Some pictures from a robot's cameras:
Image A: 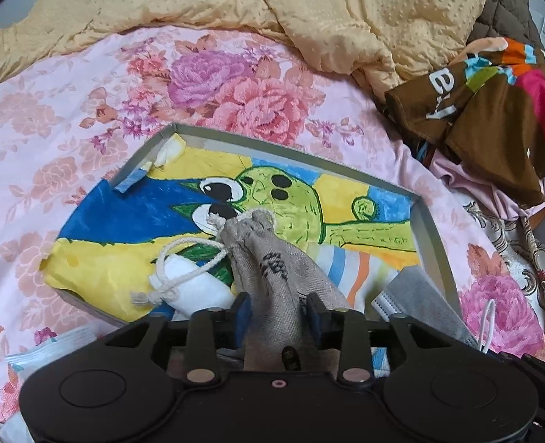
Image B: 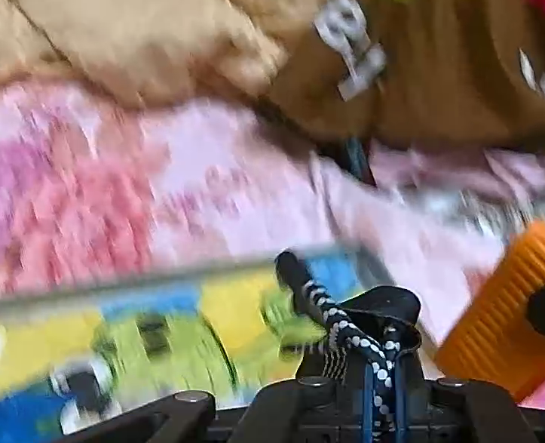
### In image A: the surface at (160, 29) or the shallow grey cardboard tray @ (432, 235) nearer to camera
The shallow grey cardboard tray @ (432, 235) is nearer the lens.

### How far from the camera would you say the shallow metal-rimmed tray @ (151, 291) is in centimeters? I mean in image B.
About 47.8 cm from the camera.

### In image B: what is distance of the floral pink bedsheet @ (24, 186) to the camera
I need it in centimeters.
The depth is 52.0 cm.

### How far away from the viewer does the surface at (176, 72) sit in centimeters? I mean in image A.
Maybe 34.2 cm.

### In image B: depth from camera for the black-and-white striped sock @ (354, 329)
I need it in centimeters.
Close to 14.1 cm.

